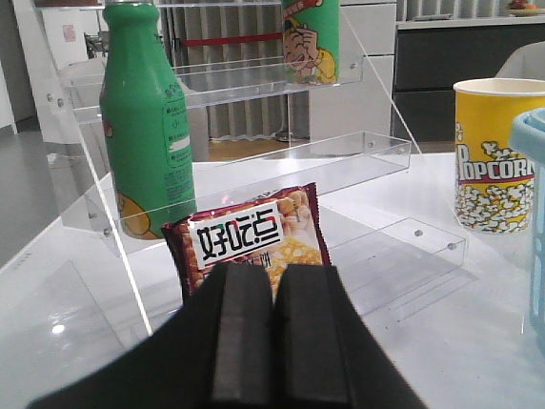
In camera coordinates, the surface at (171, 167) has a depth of 370 millimeters.
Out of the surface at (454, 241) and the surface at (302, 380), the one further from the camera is the surface at (454, 241).
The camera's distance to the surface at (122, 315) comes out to 465 millimeters.
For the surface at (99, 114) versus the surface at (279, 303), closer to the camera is the surface at (279, 303).
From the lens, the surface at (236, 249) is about 366 millimeters away.
